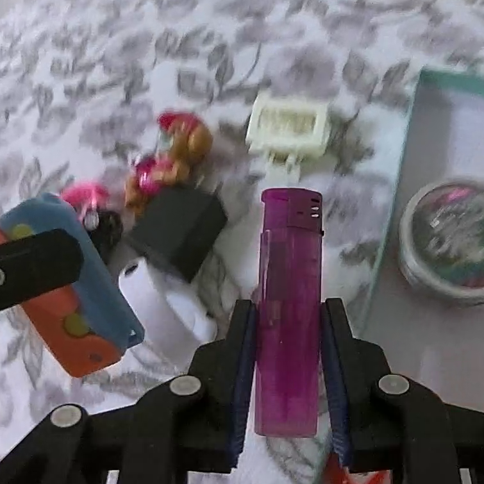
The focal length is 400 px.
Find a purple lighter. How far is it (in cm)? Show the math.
Position in the image: (292, 222)
Edge pixels: (259, 311), (318, 313)
Size in the image = sqrt((318 - 259)**2 + (313 - 311)**2) = 59 px
Actual size ~ 1.8 cm
Depth = focal length * actual size / size in the image = 400 * 1.8 / 59 = 12.2 cm
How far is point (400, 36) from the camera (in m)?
0.324
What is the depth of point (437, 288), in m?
0.171
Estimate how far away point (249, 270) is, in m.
0.229
